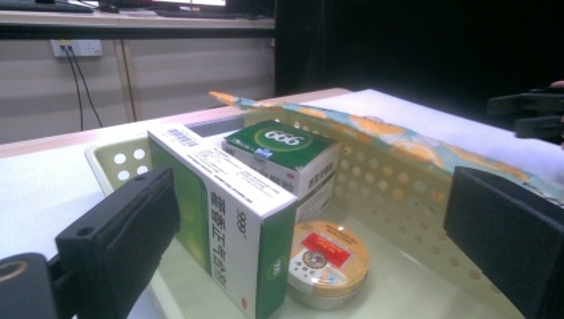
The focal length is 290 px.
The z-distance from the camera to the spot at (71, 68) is 4 feet.
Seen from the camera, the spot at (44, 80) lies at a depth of 4 feet.
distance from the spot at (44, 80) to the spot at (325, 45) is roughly 4 feet
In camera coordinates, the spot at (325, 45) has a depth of 5 feet.
